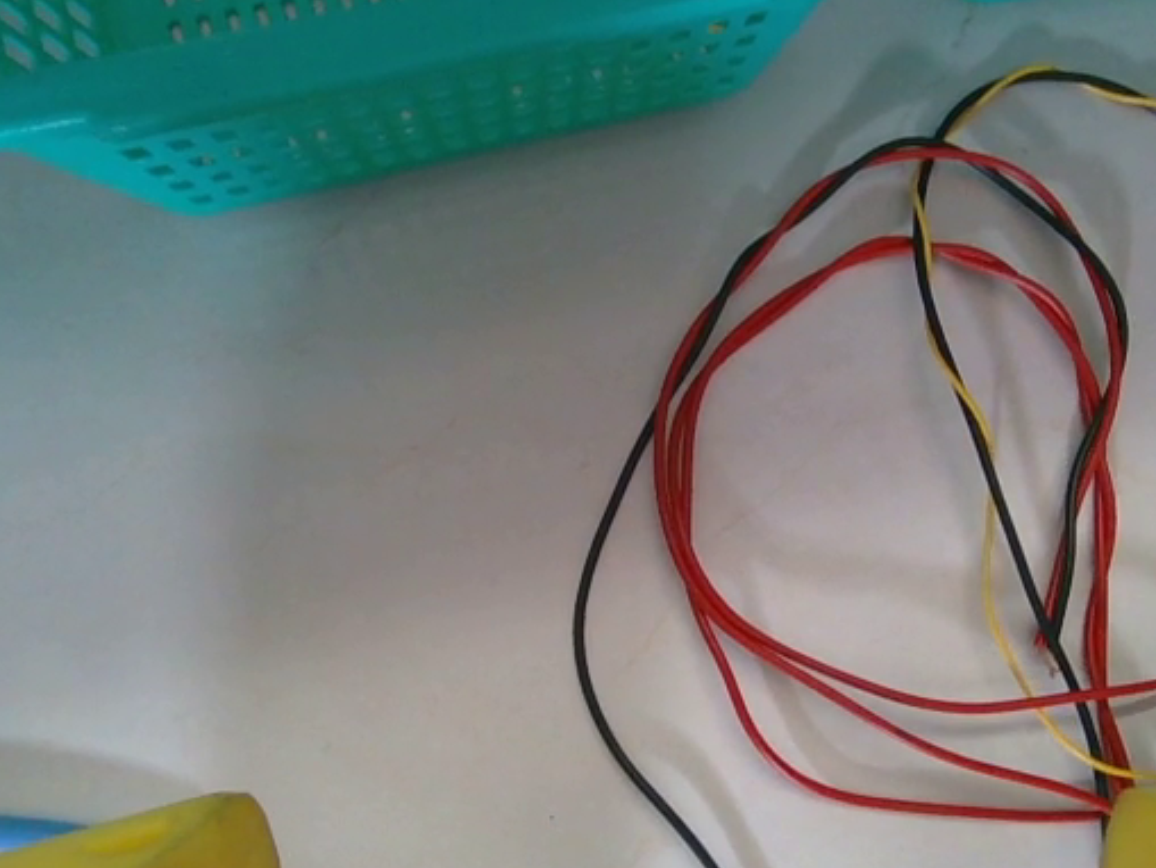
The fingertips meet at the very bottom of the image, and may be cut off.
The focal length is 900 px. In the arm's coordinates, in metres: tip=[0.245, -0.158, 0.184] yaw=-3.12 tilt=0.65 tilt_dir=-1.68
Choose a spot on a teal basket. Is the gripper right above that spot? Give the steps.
Teal basket: pixel (189, 85)
Going straight down, the gripper lands at: (631, 742)
Offset right in the picture ~ -0.089 m
Offset up in the picture ~ 0.131 m
Picture right, in the arm's axes = (cos(yaw), sin(yaw)) = (cos(-3.12), sin(-3.12)) = (-1.000, -0.022)
Picture up, in the arm's axes = (-sin(yaw), cos(yaw)) = (0.022, -1.000)
Move = offset right * picture right + offset up * picture up = -0.089 * (-1.000, -0.022) + 0.131 * (0.022, -1.000) = (0.092, -0.129) m
Target = tip + move = (0.245, -0.158) + (0.092, -0.129) = (0.337, -0.287) m
Distance to move = sqrt(0.092**2 + (-0.129)**2) = 0.158 m
Lined up (within 0.02 m)? 0.158 >= 0.02, so no
